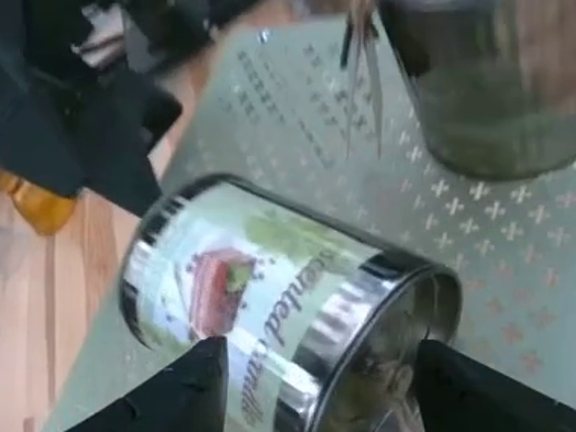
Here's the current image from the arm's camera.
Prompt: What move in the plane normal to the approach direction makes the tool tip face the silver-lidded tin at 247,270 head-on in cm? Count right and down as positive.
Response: -1.8, -0.7

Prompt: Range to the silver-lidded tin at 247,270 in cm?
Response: 14.0

